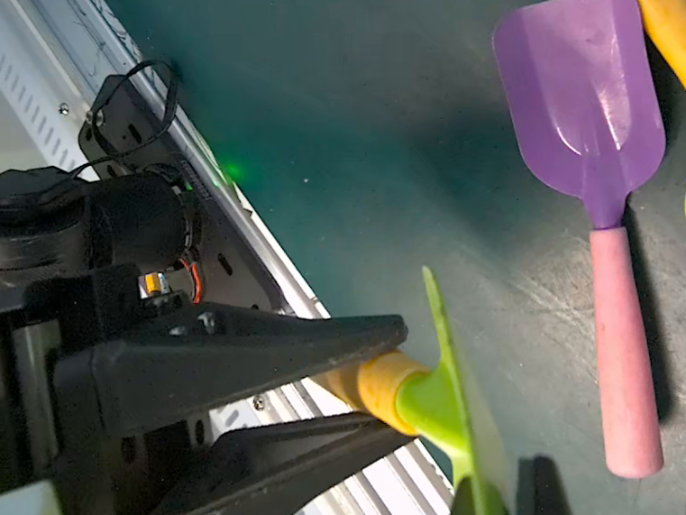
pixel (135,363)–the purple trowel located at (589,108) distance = 195 mm
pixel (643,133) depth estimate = 237 mm
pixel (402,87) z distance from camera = 321 mm
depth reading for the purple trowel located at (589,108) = 246 mm
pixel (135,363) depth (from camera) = 163 mm
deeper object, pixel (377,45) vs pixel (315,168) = Pixel (315,168)
